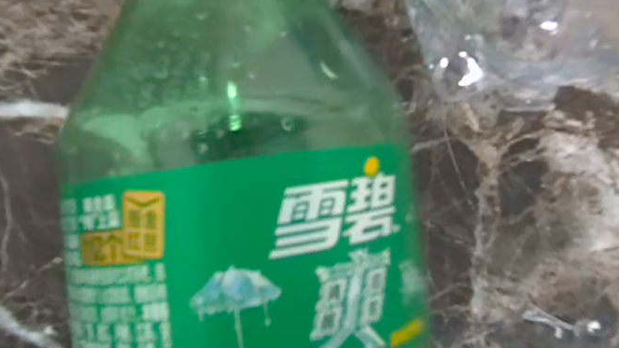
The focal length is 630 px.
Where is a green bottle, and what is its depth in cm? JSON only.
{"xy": [248, 242], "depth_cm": 8.6}
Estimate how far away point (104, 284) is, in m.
0.089
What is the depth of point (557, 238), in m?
0.156
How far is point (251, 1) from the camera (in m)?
0.104
